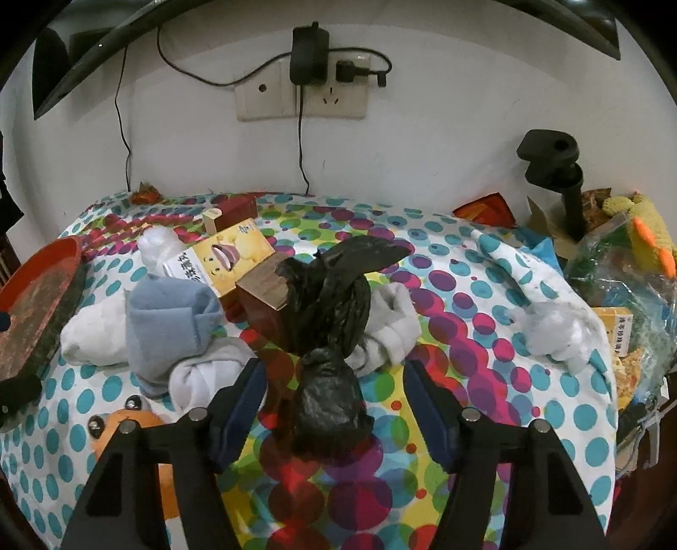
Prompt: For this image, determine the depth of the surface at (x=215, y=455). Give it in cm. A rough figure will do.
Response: approx. 6 cm

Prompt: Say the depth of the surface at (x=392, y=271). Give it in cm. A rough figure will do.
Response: approx. 24 cm

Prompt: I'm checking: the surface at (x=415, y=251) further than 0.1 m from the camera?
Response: yep

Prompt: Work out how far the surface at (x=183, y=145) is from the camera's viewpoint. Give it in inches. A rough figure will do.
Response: approx. 12 in

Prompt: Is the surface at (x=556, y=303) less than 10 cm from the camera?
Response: nope

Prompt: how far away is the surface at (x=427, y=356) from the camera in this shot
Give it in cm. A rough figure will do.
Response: approx. 17 cm

